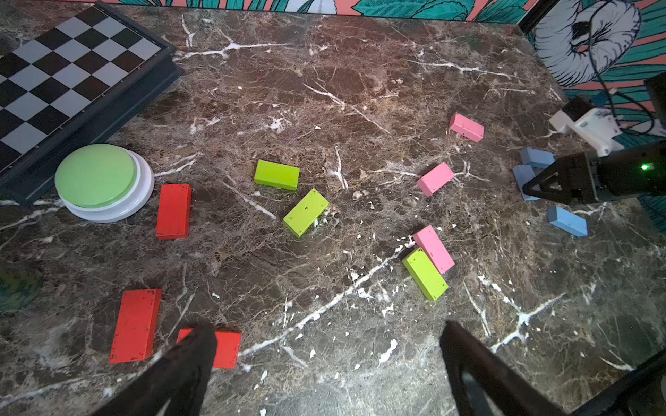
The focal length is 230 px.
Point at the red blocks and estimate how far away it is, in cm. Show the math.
Location: (174, 210)
Edges: (172, 239), (176, 184)
Size in the image = √((176 - 172)² + (239 - 184)²) = 55 px
True size ≈ 6.3 cm
Depth = focal length × true size / size in the image = 230 × 6.3 / 55 = 26.3 cm
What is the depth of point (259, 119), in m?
0.361
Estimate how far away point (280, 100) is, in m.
0.382
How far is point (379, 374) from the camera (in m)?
0.274
